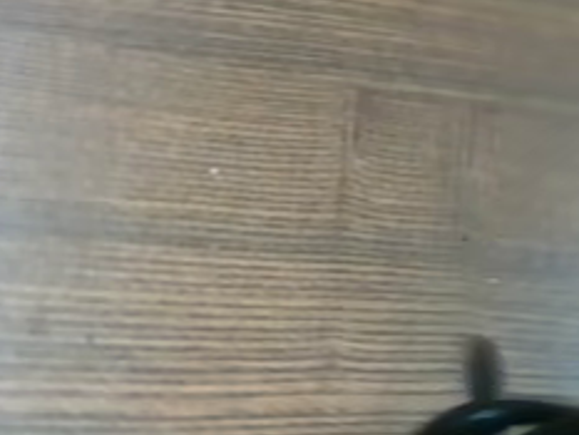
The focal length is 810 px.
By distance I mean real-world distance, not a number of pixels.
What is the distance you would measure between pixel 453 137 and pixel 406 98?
19 millimetres

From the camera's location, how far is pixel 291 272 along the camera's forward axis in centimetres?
22.6

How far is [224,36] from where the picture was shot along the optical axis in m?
0.229

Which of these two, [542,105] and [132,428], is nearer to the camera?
[132,428]

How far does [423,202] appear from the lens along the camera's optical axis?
0.236m

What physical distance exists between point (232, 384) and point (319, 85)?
0.284ft

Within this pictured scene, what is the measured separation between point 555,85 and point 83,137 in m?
0.141

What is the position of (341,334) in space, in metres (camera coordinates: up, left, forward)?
(-0.033, -0.015, 0.227)

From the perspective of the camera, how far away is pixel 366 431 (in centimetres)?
22.6

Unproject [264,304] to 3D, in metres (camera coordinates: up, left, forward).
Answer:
(-0.024, 0.006, 0.224)

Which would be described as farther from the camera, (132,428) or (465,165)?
(465,165)

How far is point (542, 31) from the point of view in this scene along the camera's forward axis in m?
0.250

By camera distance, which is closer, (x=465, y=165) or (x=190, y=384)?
(x=190, y=384)

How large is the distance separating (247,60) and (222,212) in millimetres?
43

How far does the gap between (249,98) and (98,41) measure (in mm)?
41

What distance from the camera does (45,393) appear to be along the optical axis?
210mm

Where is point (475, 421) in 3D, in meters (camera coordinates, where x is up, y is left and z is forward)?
(-0.061, -0.056, 0.233)

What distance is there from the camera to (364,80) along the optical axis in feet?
0.774

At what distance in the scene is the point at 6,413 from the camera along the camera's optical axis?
0.208 metres

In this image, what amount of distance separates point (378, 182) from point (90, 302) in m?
0.084

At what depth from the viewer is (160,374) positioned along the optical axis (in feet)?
0.711
